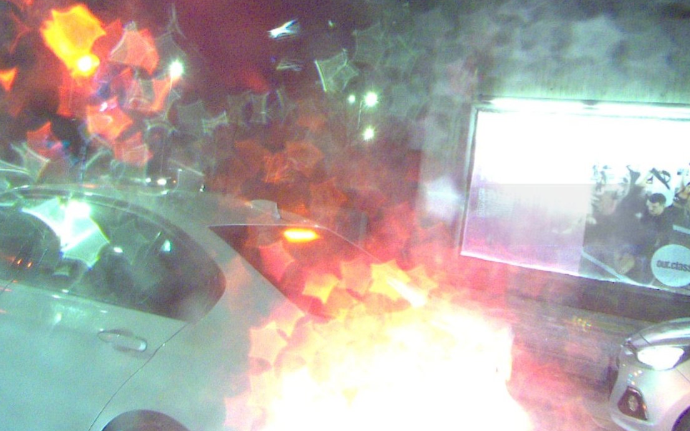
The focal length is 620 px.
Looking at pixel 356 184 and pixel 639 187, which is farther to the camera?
pixel 356 184

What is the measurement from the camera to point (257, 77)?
27277 millimetres

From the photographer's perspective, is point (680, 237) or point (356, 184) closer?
point (680, 237)

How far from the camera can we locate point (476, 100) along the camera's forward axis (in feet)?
34.4

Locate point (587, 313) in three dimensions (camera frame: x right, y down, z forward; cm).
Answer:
(375, 146, 1006)

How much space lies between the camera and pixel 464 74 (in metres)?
11.3

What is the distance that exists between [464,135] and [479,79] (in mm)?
985

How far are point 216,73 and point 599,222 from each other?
2225cm

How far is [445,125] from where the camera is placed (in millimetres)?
11364

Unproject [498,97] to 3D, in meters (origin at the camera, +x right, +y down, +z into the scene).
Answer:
(2.65, -2.00, 11.01)

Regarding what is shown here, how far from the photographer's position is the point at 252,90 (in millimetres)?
30369

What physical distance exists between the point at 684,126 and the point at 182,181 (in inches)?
1396

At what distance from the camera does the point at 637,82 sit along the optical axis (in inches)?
399

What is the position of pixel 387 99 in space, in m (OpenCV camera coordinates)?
(2.43, -6.66, 36.78)

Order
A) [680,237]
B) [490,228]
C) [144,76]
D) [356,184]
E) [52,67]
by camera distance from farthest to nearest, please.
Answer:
[144,76], [52,67], [356,184], [490,228], [680,237]

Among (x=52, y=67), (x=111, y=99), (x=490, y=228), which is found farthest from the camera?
(x=52, y=67)

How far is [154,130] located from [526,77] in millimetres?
62108

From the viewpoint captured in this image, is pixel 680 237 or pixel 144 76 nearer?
pixel 680 237

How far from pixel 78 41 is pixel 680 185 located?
2473 inches

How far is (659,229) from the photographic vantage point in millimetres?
9924

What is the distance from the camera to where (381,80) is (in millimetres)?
35787

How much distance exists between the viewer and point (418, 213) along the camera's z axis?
1153 centimetres

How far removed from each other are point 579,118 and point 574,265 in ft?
7.50
